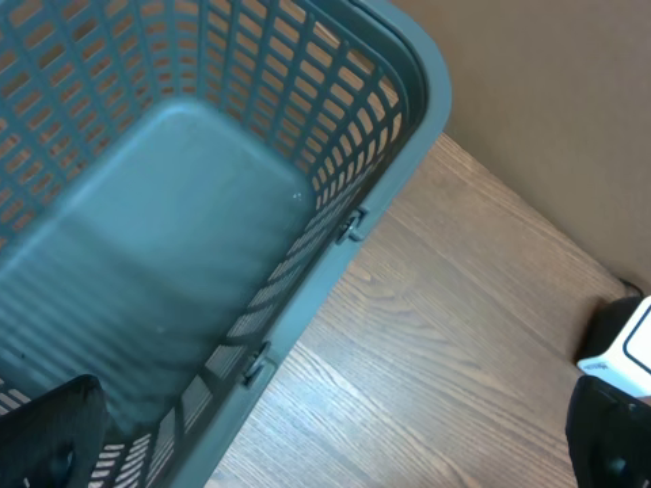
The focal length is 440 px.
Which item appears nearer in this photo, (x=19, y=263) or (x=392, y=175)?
(x=392, y=175)

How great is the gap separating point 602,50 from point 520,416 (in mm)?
446

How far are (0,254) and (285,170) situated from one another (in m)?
0.316

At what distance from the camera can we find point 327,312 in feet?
1.796

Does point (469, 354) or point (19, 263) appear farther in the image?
point (469, 354)

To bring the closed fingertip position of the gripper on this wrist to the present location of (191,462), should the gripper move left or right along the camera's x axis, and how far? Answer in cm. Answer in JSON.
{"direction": "left", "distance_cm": 6.7}

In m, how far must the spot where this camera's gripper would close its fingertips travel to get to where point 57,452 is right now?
0.050

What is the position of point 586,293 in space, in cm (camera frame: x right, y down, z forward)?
(38.8, 7.4, 64.7)

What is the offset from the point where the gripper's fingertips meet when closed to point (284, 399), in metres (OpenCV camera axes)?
(-0.048, 0.145, 0.413)

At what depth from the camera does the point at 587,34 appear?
456 mm

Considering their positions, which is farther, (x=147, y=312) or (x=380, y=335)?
(x=380, y=335)

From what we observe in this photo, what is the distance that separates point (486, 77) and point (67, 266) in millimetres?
551

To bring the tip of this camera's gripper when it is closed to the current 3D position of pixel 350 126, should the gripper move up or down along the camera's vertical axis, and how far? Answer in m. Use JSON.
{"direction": "up", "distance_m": 0.152}

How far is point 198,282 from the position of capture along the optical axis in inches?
19.54

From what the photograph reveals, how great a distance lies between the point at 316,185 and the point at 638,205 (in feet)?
1.367

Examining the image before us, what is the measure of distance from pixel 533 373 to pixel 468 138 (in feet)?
1.135

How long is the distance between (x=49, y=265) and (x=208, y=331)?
0.590ft

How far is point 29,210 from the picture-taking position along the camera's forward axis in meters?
0.445

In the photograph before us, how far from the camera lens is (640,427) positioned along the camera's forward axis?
2.68 inches

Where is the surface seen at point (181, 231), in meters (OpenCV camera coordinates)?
(-0.166, -0.015, 0.507)

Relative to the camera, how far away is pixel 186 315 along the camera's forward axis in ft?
1.587

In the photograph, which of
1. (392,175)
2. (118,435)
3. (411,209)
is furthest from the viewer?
(411,209)

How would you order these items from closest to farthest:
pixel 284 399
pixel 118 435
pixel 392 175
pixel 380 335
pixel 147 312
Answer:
pixel 392 175, pixel 118 435, pixel 147 312, pixel 284 399, pixel 380 335

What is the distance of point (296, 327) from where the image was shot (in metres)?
0.257

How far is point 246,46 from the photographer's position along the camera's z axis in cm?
43.0

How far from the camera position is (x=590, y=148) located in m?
0.547

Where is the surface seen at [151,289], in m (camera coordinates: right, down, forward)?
(-0.191, 0.050, 0.483)
